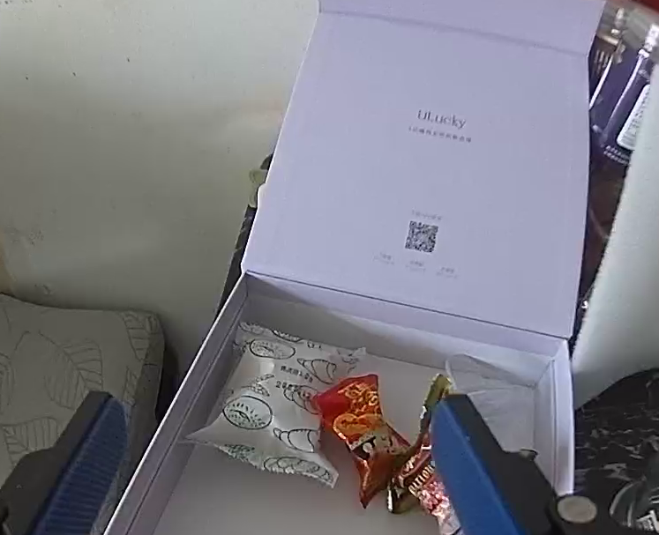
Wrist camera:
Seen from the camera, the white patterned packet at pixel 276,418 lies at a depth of 29 centimeters.
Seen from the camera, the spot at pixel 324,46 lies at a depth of 40 centimeters.
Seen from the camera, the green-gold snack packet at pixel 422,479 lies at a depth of 27 centimeters.
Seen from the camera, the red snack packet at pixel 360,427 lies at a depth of 30 centimeters.
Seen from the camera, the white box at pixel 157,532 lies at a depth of 28 centimeters.
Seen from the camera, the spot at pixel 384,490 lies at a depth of 31 centimeters.
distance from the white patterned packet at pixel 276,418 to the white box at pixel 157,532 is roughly 10 centimeters
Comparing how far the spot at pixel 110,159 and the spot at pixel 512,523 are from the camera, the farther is the spot at pixel 110,159.
